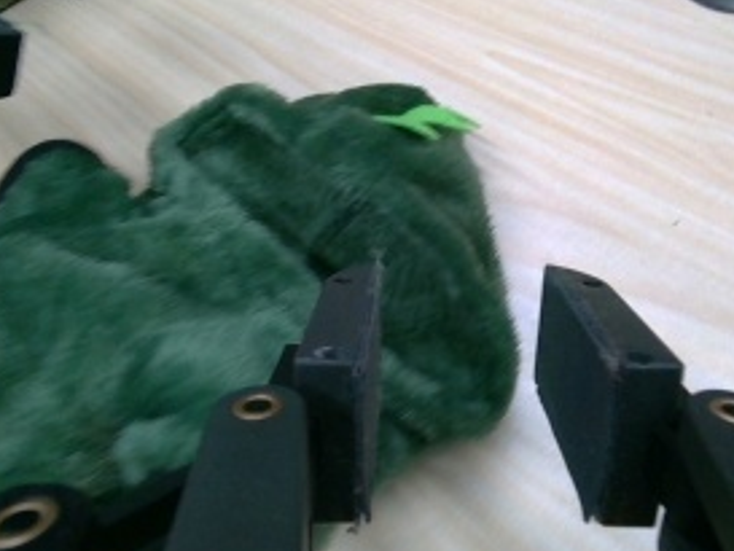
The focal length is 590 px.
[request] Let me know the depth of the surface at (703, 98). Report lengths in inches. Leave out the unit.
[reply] 8.1
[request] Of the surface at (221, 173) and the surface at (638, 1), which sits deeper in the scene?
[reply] surface at (638, 1)
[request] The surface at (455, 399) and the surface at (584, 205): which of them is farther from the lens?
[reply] surface at (584, 205)
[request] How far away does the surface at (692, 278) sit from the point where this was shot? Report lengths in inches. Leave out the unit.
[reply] 6.8
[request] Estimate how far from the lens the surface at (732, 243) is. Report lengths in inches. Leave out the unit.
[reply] 7.0
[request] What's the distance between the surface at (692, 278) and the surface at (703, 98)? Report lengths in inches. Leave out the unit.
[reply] 3.0
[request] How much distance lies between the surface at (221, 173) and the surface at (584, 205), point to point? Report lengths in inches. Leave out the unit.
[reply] 4.7
